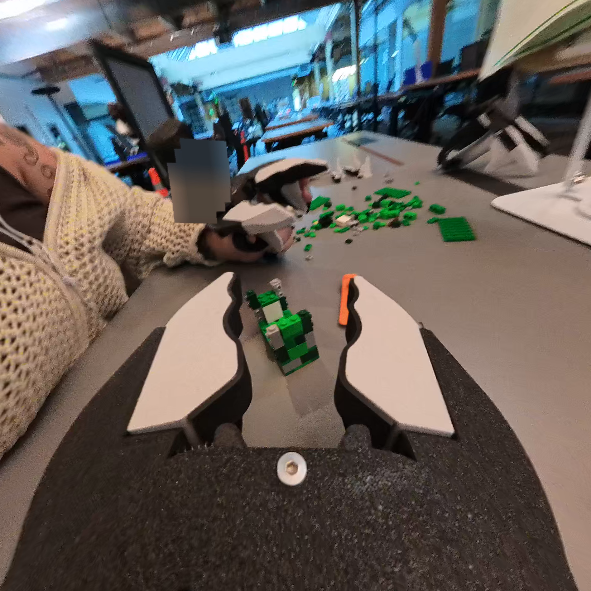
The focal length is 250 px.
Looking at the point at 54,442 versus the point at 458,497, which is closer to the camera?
the point at 458,497

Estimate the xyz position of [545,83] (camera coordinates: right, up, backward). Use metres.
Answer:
(3.350, 2.845, -3.364)

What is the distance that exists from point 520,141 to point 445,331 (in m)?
0.429

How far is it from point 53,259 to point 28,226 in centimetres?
4.8

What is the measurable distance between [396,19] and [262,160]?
622.0cm

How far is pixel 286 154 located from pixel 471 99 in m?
3.160

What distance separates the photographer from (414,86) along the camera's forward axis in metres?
2.871

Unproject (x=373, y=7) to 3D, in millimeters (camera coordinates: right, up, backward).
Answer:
(1560, 5690, -4956)

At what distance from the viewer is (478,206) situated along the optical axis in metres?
0.373

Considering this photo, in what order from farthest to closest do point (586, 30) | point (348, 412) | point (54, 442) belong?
point (586, 30) > point (54, 442) > point (348, 412)

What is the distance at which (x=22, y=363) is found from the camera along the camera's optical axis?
0.652 feet

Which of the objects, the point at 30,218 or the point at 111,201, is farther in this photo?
the point at 111,201

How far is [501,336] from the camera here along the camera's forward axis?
0.192m

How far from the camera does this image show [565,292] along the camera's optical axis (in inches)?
8.39

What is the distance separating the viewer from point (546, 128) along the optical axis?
10.708ft

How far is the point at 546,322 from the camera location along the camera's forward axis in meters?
0.194

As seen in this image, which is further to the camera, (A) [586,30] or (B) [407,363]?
(A) [586,30]

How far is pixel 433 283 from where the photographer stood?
0.257m

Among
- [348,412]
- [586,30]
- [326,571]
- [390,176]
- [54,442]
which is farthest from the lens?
[390,176]

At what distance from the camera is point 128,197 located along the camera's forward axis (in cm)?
37.3

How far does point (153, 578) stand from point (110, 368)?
0.891 ft

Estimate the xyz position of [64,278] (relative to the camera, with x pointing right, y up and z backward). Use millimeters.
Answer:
(-233, 18, -254)

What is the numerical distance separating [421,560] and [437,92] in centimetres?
365.9
